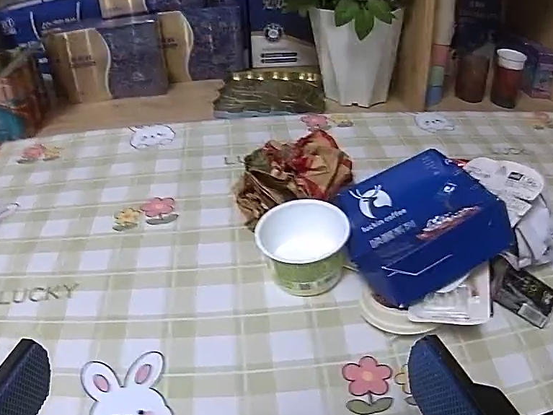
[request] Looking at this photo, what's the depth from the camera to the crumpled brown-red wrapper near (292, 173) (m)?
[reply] about 0.503 metres
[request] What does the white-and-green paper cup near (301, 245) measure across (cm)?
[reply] about 8.6 centimetres
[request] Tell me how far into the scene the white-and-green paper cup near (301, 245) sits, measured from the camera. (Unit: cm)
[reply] about 43.0 centimetres
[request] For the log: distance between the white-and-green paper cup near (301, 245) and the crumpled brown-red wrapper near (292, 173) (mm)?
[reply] about 106 millimetres
